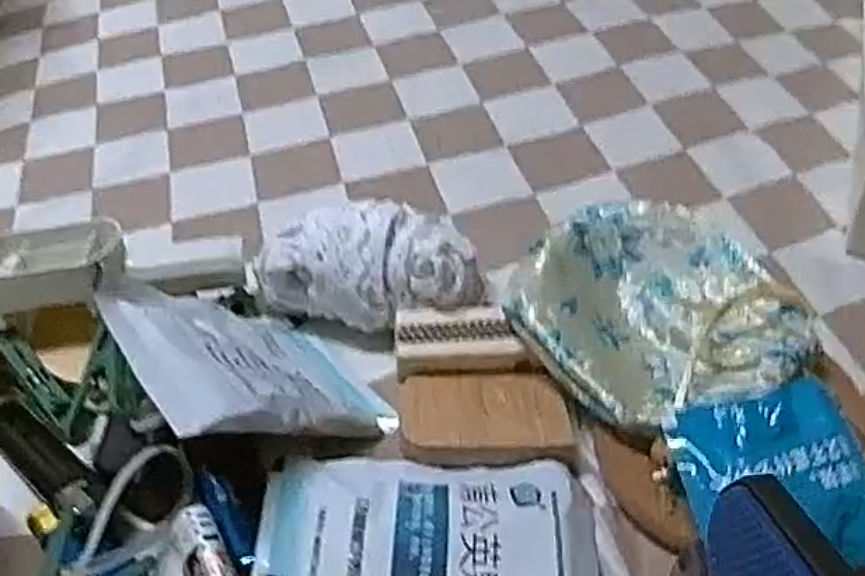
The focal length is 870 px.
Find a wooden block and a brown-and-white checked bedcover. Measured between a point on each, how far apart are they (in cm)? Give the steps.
Wooden block: pixel (452, 416), depth ~ 27.4 cm
Brown-and-white checked bedcover: pixel (506, 11), depth ~ 49.1 cm
Offset across the image ~ 19.8 cm
Depth offset = 49.1 - 27.4 = 21.7 cm
Distance = sqrt(offset across the image**2 + depth offset**2) = sqrt(19.8**2 + 21.7**2) = 29.4 cm
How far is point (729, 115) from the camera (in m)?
0.396
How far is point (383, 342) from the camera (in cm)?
31.9
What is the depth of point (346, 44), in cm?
48.3
